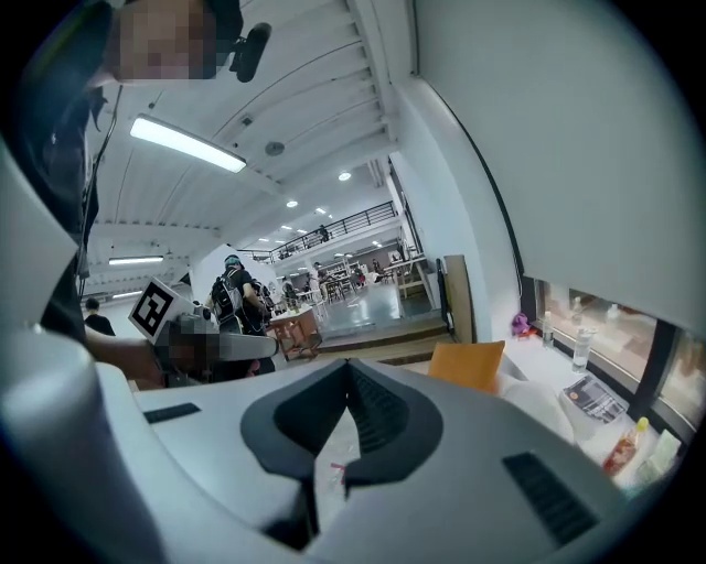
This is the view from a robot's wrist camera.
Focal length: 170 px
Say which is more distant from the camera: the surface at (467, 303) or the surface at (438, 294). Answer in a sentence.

Of the surface at (467, 303) and the surface at (438, 294), the one sitting further away is the surface at (438, 294).

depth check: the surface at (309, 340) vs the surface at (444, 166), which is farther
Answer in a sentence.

Of the surface at (309, 340) and the surface at (444, 166), the more distant from the viewpoint is the surface at (309, 340).

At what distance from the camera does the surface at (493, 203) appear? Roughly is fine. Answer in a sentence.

In camera coordinates, the surface at (493, 203) has a depth of 3 feet.

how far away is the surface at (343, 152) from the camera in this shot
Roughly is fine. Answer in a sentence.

Along the camera's viewing axis, the surface at (343, 152) is 7 feet out.

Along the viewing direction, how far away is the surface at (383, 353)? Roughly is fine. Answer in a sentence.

The distance between the lens and the surface at (383, 353) is 6 feet.

